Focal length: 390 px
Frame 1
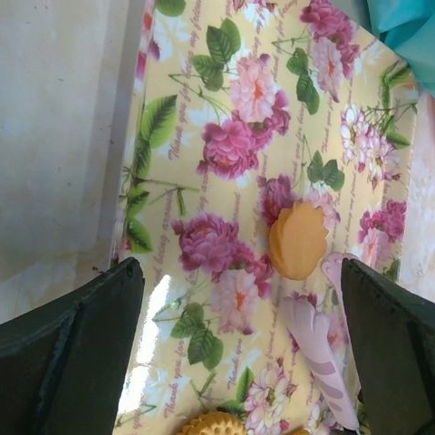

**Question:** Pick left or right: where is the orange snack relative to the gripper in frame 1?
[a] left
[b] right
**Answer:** b

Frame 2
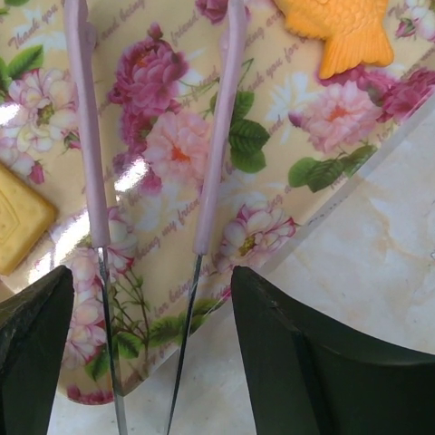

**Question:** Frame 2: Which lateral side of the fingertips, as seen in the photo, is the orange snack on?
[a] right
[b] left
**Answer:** a

